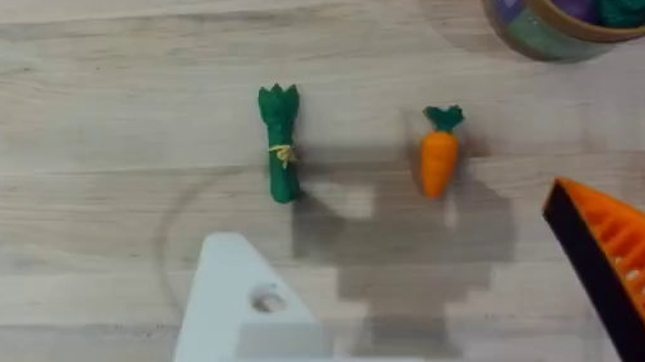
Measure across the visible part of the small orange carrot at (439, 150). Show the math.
Physical size ≈ 7.5 cm
Opposite edges: (435, 198), (444, 109)
Size in the image = sqrt((444 - 435)^2 + (198 - 109)^2) = 89 px
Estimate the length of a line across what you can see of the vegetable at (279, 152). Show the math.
Physical size ≈ 10.2 cm
Opposite edges: (278, 84), (281, 201)
Size in the image = sqrt((281 - 278)^2 + (201 - 84)^2) = 117 px
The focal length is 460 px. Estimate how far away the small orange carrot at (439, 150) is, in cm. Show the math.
Distance = focal length * physical size / size in the image = 460 * 7.5 / 89 = 38.8 cm
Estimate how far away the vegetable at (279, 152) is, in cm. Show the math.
Distance = focal length * physical size / size in the image = 460 * 10.2 / 117 = 40.1 cm
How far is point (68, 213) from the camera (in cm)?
41.6
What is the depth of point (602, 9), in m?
0.350
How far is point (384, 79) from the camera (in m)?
0.416
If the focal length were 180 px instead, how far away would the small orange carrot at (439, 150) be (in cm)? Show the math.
Distance = focal length * physical size / size in the image = 180 * 7.5 / 89 = 15.2 cm
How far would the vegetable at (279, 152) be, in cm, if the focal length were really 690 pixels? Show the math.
Distance = focal length * physical size / size in the image = 690 * 10.2 / 117 = 60.2 cm
